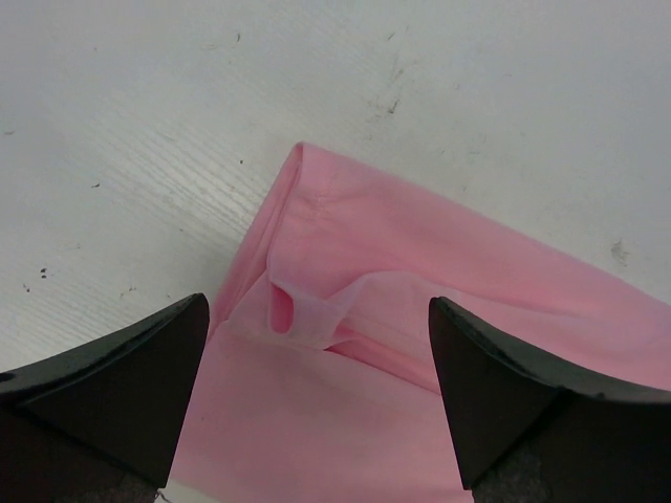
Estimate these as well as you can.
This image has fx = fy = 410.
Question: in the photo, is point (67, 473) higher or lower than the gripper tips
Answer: lower

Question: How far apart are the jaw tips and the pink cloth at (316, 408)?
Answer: 115 millimeters

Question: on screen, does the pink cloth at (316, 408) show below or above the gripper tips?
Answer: below

